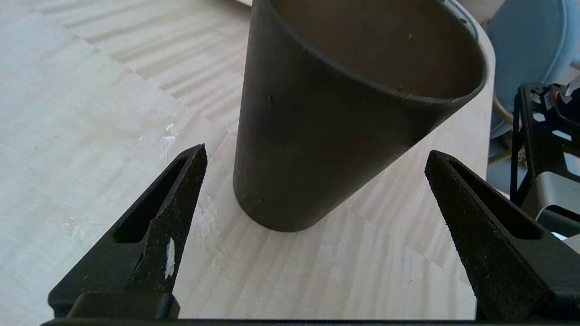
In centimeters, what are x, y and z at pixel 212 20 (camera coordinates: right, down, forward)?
(-7.8, -14.4, 29.1)

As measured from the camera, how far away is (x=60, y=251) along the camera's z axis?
0.146m

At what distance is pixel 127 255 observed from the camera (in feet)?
0.246

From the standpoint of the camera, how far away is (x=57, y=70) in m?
0.209

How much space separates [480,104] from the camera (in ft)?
1.072

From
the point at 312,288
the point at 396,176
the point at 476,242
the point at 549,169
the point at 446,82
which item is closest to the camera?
the point at 476,242

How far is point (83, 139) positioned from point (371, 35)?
0.180 m

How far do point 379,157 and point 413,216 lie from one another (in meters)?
0.130

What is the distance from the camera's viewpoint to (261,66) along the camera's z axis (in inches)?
3.82

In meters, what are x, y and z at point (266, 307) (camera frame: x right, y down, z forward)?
(-0.013, 0.076, 0.157)

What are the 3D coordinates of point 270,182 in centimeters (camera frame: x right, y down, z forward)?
(-1.0, 0.8, 13.7)

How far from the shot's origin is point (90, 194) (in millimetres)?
166

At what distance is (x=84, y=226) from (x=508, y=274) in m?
0.186

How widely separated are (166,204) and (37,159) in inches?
5.27

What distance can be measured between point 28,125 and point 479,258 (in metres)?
0.244

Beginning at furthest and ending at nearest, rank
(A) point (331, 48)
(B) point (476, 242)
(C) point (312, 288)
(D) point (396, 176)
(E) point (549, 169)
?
(E) point (549, 169), (D) point (396, 176), (C) point (312, 288), (A) point (331, 48), (B) point (476, 242)

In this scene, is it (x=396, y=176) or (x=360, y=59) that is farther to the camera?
(x=396, y=176)

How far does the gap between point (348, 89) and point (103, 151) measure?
0.551ft

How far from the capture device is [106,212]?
6.42 inches

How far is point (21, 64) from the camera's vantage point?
0.204 metres

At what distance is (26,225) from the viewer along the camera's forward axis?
0.490ft

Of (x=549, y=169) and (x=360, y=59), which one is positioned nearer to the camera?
(x=360, y=59)

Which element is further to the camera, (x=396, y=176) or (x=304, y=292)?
(x=396, y=176)
